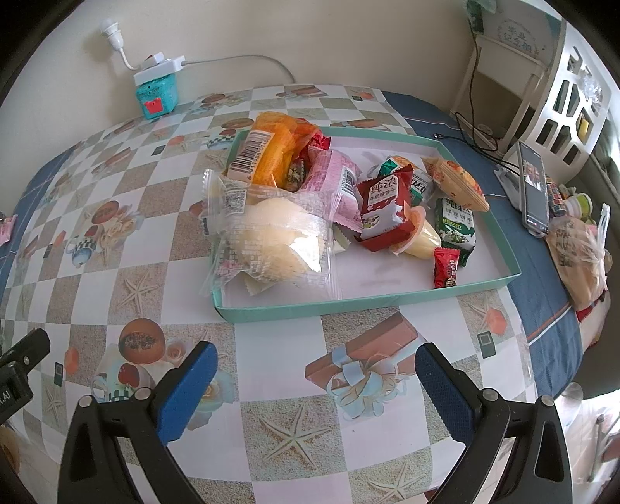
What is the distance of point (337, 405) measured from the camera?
5.90 inches

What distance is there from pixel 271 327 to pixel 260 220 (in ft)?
0.269

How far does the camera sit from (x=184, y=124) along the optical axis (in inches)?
12.74

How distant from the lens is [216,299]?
151 millimetres

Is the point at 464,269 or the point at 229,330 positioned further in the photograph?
the point at 464,269

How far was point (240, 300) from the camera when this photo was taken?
7.15 inches

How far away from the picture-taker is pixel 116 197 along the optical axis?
0.233 meters

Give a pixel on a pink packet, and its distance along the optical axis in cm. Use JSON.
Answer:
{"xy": [333, 178], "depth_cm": 18.8}

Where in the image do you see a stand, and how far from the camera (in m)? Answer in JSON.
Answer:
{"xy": [509, 187], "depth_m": 0.309}

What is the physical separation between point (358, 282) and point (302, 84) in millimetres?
484

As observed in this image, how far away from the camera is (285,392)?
6.00 inches

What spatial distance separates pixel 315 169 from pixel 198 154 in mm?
195

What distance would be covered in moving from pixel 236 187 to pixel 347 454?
19.5 cm

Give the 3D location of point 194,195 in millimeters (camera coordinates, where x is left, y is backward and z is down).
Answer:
(136, -236, -88)

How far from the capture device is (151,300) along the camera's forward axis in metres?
0.175

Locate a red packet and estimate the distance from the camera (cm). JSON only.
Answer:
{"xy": [382, 206], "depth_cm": 19.3}

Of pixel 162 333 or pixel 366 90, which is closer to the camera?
pixel 162 333

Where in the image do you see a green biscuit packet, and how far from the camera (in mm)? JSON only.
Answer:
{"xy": [455, 229], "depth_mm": 203}

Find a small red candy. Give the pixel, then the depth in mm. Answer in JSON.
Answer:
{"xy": [446, 268], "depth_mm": 189}

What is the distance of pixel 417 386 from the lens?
0.158 m

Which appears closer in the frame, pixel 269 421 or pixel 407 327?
pixel 269 421

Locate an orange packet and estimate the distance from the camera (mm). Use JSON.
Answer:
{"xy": [271, 151], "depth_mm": 175}

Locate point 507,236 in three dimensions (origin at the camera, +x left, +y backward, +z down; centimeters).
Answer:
(-27.2, -25.2, -5.2)
